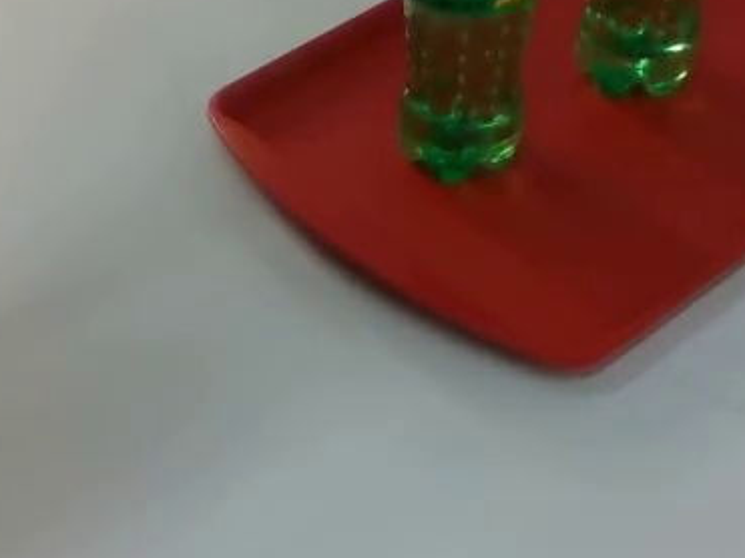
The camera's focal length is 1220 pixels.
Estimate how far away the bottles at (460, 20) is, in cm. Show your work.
Physical span ≈ 5.4 cm
Edge pixels: (406, 19), (528, 22)
Span in the image = √((528 - 406)² + (22 - 19)²) = 122 px
Distance = focal length × physical span / span in the image = 1220 × 5.4 / 122 = 54.0 cm
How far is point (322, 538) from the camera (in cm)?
46.9
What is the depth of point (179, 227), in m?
0.593
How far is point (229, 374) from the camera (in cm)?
52.7
